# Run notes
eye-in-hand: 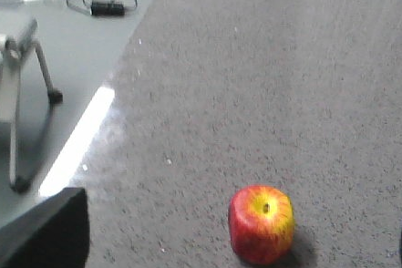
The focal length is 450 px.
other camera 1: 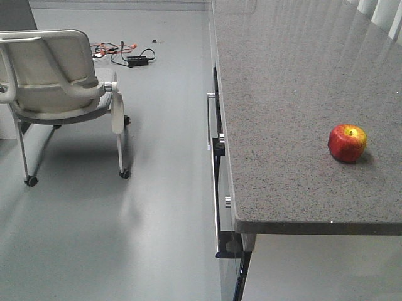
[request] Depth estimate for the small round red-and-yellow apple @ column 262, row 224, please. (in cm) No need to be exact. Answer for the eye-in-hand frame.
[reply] ~43 centimeters
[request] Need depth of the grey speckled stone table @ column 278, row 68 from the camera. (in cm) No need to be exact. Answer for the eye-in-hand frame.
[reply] ~79 centimeters
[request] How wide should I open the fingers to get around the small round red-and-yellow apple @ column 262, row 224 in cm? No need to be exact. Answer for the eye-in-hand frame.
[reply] ~6 centimeters
